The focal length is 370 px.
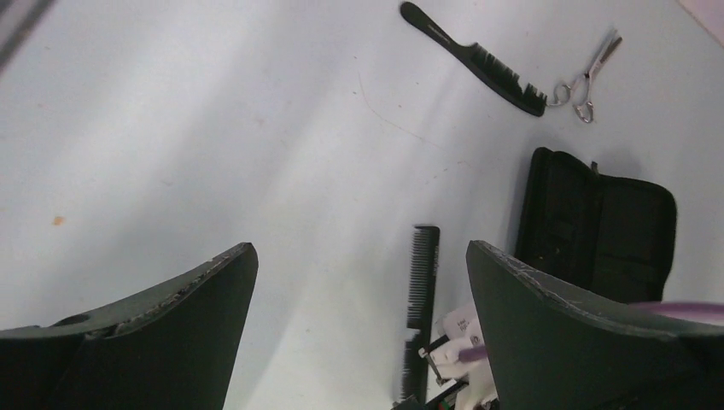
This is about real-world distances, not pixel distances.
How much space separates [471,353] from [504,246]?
21.7 cm

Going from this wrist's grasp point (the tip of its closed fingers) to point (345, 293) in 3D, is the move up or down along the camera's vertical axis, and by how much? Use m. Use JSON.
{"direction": "down", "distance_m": 0.062}

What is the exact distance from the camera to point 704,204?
0.524m

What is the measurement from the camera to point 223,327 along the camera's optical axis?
4.53 inches

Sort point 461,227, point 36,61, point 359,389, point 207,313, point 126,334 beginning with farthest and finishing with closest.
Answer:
point 461,227, point 359,389, point 36,61, point 207,313, point 126,334

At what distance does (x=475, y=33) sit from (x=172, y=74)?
1.014 feet

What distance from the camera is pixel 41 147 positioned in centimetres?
26.9

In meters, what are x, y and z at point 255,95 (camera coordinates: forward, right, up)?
(0.322, -0.096, 0.097)

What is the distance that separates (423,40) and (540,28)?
0.539 ft

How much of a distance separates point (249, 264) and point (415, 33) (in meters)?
0.324

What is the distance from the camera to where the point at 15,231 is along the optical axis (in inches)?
10.33

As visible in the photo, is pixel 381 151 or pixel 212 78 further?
pixel 381 151

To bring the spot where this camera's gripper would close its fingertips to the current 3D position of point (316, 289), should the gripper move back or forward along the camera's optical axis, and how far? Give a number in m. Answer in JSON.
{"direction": "forward", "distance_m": 0.183}

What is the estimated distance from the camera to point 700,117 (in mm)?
532

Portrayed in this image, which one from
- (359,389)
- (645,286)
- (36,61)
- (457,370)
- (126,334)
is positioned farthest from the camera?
(645,286)

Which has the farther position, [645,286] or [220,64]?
[645,286]

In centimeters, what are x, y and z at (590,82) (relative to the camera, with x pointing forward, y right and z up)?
(45.7, 28.3, 15.5)

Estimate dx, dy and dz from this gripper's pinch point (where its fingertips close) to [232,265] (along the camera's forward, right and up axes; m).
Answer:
(-0.026, -0.043, -0.001)

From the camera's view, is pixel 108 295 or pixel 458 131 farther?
pixel 458 131

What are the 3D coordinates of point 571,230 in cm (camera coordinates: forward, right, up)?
(41.7, 23.6, -2.8)

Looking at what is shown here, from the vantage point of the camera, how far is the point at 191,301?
0.095m

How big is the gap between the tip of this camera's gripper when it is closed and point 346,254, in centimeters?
19.6

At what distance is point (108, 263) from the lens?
28.0 cm

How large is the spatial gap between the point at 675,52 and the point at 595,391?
65.7 centimetres

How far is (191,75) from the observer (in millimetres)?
306

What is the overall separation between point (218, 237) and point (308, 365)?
13.8cm

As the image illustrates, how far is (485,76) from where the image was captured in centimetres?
40.4
